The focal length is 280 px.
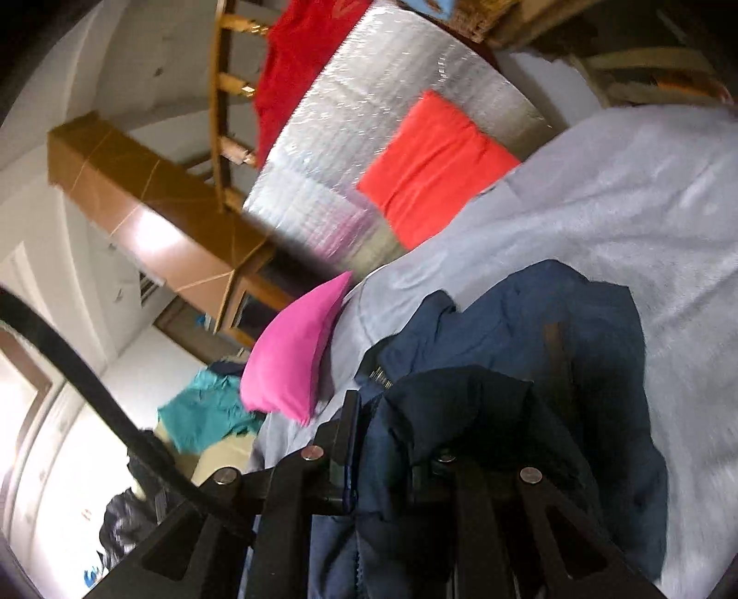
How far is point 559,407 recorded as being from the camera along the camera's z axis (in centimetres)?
13.2

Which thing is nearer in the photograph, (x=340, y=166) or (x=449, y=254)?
(x=449, y=254)

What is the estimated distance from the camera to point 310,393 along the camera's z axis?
2.116 ft

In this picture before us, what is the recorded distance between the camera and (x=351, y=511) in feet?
0.231

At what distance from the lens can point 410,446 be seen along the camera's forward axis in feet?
0.281

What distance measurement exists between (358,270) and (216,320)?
0.715 metres

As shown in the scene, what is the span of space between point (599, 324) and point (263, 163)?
110.4cm

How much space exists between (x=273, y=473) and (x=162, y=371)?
426.5 cm

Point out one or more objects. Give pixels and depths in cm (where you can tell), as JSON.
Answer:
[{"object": "grey bedsheet", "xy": [623, 194]}, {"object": "pink pillow", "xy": [295, 350], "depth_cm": 66.5}]

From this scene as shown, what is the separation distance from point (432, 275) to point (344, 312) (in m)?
0.275

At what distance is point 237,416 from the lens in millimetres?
861

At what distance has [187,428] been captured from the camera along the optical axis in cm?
83.9

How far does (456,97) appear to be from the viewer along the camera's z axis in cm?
58.3

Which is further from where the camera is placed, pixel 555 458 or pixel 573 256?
pixel 573 256

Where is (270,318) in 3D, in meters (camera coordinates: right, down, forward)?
(-0.442, -0.028, 1.152)

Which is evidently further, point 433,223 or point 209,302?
point 209,302

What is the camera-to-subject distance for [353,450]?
3.39 inches

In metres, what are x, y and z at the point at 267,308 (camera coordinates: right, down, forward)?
(-0.439, -0.071, 1.106)
